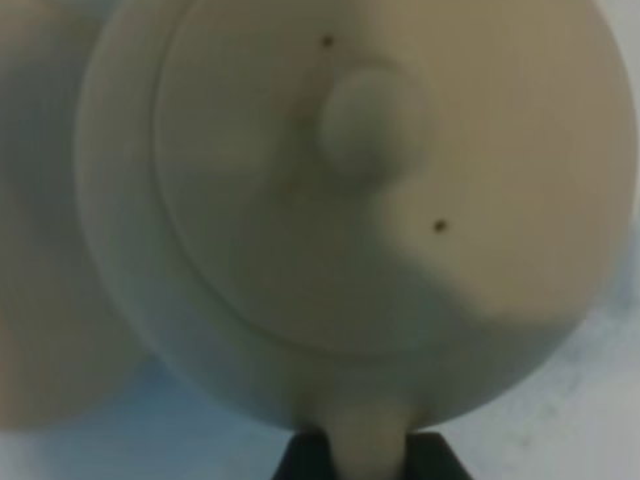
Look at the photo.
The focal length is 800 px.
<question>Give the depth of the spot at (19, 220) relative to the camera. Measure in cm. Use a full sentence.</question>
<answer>The camera depth at the spot at (19, 220) is 18 centimetres.</answer>
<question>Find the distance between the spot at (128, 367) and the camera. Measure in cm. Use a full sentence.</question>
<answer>The spot at (128, 367) lies at roughly 20 centimetres from the camera.</answer>
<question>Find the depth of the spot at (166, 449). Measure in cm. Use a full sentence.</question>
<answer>The z-distance from the camera to the spot at (166, 449) is 21 centimetres.</answer>
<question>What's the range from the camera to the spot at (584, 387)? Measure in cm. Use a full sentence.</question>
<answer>The distance from the camera to the spot at (584, 387) is 18 centimetres.</answer>
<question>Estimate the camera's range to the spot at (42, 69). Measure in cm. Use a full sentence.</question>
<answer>Relative to the camera, the spot at (42, 69) sits at a depth of 17 centimetres.</answer>
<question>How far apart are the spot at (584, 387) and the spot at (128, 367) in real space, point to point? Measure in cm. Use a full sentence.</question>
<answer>The direct distance between the spot at (584, 387) and the spot at (128, 367) works out to 11 centimetres.</answer>
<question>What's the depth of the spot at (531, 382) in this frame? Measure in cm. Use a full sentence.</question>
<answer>In this image, the depth of the spot at (531, 382) is roughly 19 centimetres.</answer>
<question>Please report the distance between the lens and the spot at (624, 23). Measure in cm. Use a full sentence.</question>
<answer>The camera sees the spot at (624, 23) at a depth of 17 centimetres.</answer>
